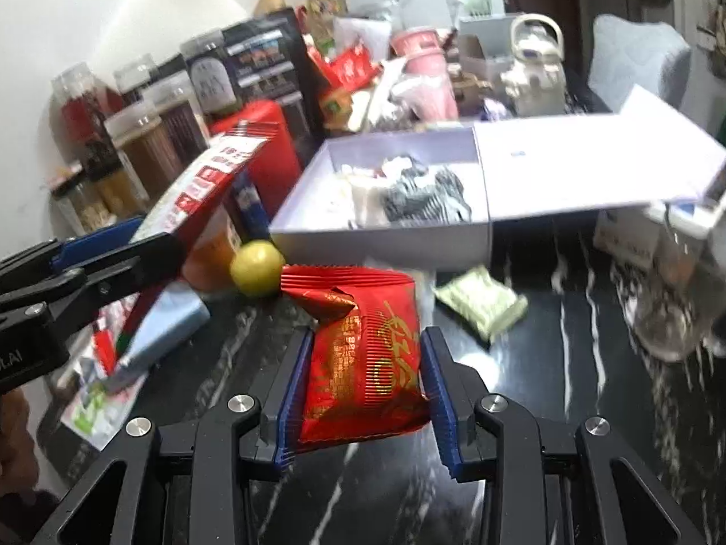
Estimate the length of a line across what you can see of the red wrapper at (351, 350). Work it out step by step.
Real size: about 3.3 cm
Endpoints: (311, 355), (418, 342)
Size in pixels = sqrt((418 - 311)^2 + (355 - 342)^2) = 108 px
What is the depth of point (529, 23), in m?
0.482
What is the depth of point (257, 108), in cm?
41.4
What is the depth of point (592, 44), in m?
2.679
